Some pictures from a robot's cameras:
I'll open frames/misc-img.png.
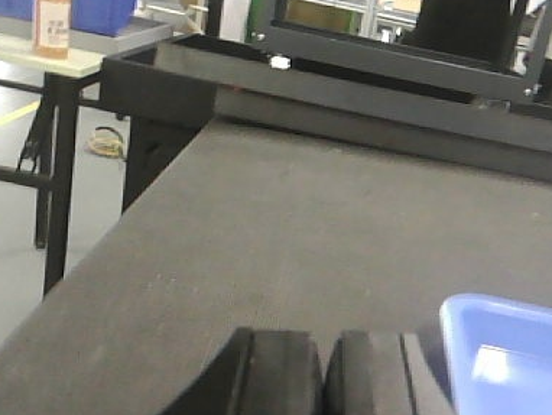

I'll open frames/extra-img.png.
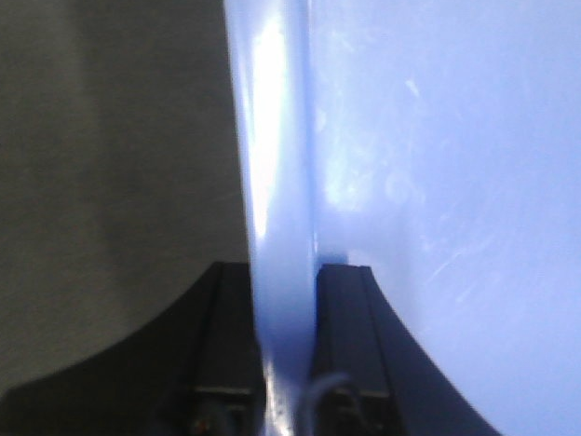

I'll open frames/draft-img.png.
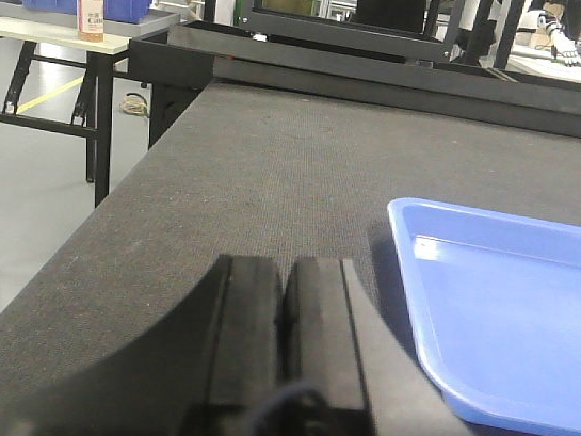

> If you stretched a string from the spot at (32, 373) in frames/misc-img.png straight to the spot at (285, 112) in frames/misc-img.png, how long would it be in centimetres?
around 63.6 cm
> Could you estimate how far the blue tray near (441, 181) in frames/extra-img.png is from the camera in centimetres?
around 13.3 cm
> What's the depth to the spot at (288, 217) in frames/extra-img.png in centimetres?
around 9.8 cm
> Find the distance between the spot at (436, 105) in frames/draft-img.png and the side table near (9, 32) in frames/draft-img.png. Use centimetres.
around 96.1 cm
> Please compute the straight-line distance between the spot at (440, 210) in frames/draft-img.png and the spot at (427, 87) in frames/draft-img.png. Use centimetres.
around 50.6 cm
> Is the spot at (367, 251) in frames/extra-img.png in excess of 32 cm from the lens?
no
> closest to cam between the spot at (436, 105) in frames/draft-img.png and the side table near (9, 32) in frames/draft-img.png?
the spot at (436, 105) in frames/draft-img.png
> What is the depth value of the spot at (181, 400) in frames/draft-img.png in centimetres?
around 6.5 cm
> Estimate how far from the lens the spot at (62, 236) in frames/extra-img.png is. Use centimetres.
around 29.0 cm
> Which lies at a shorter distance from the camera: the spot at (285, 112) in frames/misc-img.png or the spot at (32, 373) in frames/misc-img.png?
the spot at (32, 373) in frames/misc-img.png
